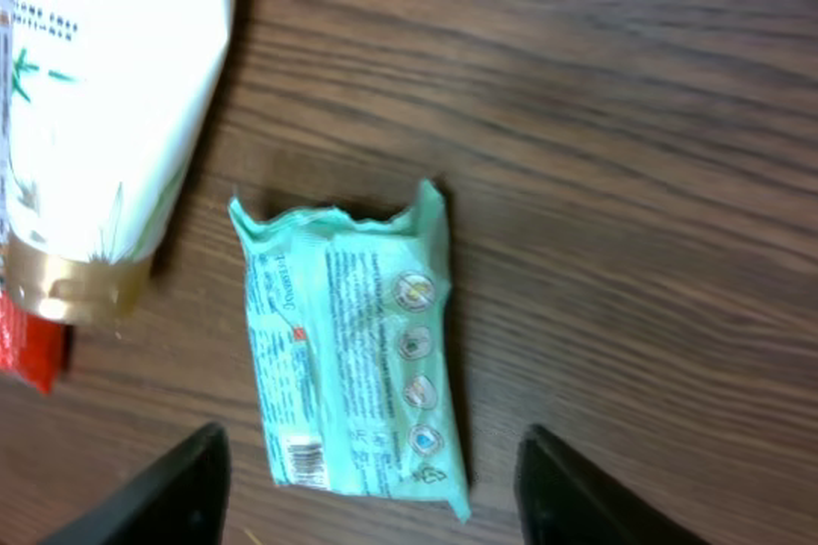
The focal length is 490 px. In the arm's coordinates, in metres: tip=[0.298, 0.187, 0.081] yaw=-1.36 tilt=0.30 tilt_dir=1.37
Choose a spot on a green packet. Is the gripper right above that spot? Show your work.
Green packet: at (347, 286)
Going straight down, the gripper lands at: (428, 320)
Error right in the picture ~ -0.026 m
Error up in the picture ~ 0.010 m
Picture right, in the arm's axes = (cos(yaw), sin(yaw)) = (cos(-1.36), sin(-1.36)) = (0.209, -0.978)
Picture up, in the arm's axes = (-sin(yaw), cos(yaw)) = (0.978, 0.209)
Move = error right * picture right + error up * picture up = -0.026 * (0.209, -0.978) + 0.010 * (0.978, 0.209) = (0.004, 0.028) m
Target = tip + move = (0.298, 0.187) + (0.004, 0.028) = (0.302, 0.215) m
Length of the move = sqrt(0.004**2 + 0.028**2) = 0.028 m
Lined up (within 0.02 m)? 0.028 >= 0.02, so no
